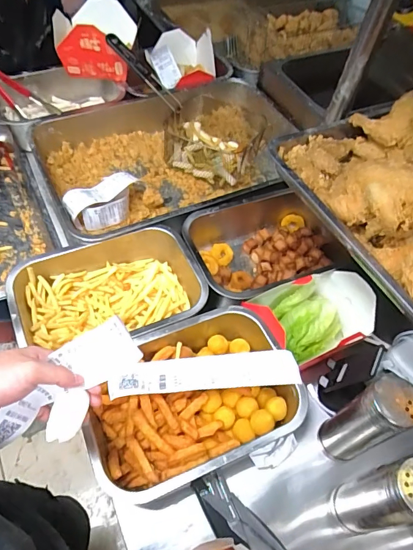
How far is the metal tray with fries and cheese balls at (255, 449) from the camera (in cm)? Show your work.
Opposite edges: (87, 452), (304, 386)
Physical size: about 34.3 cm
Size in the image = sqrt((304 - 87)^2 + (452 - 386)^2) = 227 px
Focal length: about 400 px
Depth = focal length * physical size / size in the image = 400 * 34.3 / 227 = 60.4 cm
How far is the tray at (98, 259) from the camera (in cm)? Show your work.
Opposite edges: (11, 320), (200, 269)
Physical size: about 34.3 cm
Size in the image = sqrt((200 - 11)^2 + (320 - 269)^2) = 196 px
Depth = focal length * physical size / size in the image = 400 * 34.3 / 196 = 70.0 cm
